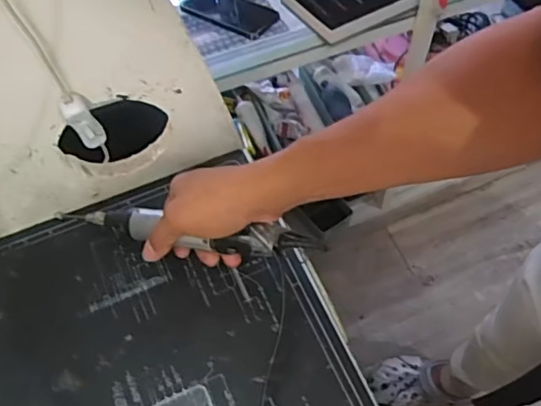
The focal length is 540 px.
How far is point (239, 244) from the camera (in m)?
0.49
